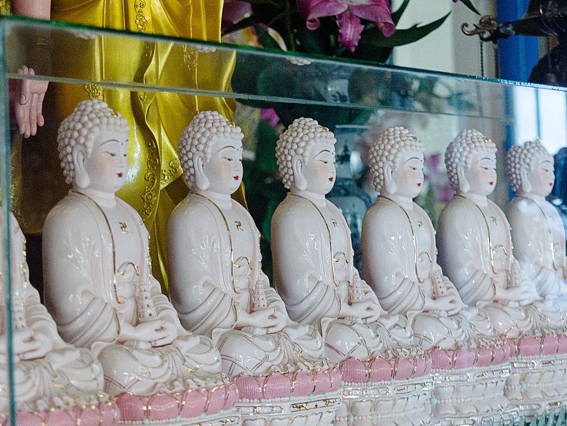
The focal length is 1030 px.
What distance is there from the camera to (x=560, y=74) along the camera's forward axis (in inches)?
128

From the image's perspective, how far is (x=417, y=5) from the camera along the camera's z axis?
493 centimetres

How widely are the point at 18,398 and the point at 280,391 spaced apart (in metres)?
0.60

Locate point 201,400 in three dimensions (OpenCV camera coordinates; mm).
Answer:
(-136, 309, 1701)

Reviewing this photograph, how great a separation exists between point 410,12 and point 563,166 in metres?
2.60

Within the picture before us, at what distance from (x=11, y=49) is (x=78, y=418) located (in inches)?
21.3

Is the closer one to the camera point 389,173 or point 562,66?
point 389,173

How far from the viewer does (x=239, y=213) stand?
6.72ft

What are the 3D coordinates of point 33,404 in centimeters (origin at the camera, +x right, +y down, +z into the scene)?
(-35, 26, 141)

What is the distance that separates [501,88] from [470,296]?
20.1 inches

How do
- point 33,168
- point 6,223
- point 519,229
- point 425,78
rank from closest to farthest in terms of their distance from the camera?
1. point 6,223
2. point 33,168
3. point 425,78
4. point 519,229

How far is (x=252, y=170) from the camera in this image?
86.6 inches

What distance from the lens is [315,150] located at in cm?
217

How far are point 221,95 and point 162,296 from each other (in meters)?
0.38

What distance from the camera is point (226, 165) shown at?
2007 mm

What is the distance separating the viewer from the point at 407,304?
225 cm

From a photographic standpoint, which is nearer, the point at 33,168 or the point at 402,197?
the point at 33,168

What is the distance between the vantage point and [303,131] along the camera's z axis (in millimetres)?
2157

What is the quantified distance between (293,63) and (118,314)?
52 centimetres

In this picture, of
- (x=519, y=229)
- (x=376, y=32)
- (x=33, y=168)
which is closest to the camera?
(x=33, y=168)

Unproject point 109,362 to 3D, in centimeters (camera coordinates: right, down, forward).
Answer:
(-28, 24, 167)

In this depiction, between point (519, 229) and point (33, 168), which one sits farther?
point (519, 229)

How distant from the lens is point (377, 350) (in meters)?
2.10
